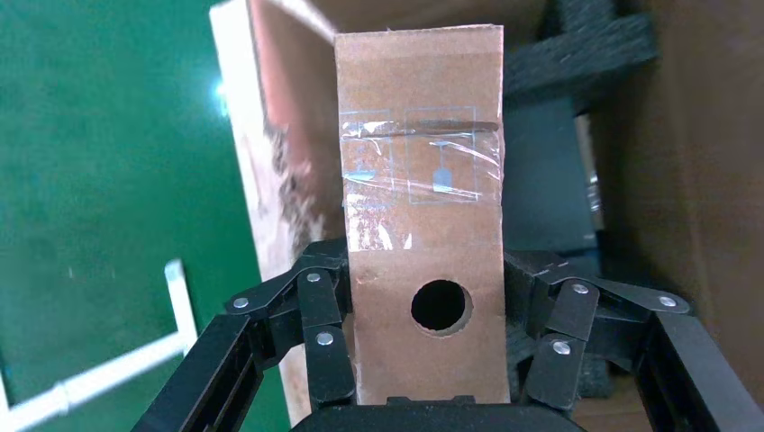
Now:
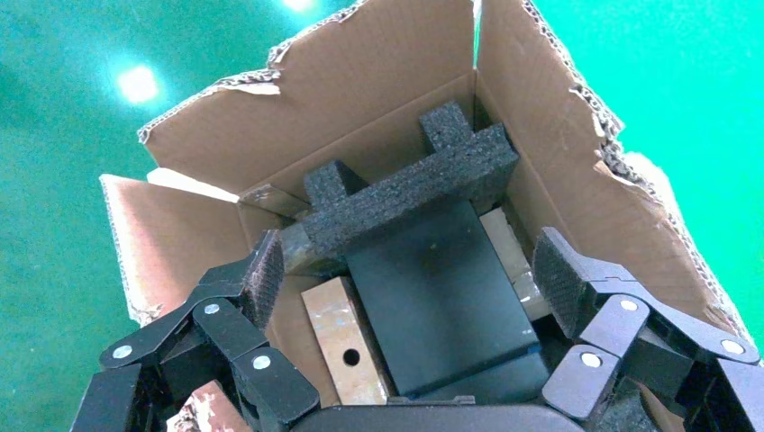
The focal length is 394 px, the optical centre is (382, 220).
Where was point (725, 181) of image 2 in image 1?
out of view
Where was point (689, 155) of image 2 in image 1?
out of view
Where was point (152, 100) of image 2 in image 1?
out of view
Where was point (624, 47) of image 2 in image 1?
out of view
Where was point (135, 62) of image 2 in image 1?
out of view
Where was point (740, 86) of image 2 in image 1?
out of view
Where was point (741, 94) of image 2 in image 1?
out of view
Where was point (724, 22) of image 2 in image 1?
out of view
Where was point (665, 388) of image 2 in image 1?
on the gripper
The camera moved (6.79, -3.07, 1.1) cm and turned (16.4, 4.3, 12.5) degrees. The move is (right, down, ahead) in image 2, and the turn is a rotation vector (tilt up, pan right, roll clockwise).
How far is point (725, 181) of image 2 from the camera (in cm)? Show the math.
Same point in image 1: out of view, so can't triangulate
Estimated depth ~ 36.4 cm
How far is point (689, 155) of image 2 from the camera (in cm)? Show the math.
Same point in image 1: out of view, so can't triangulate
Estimated depth ~ 37.0 cm
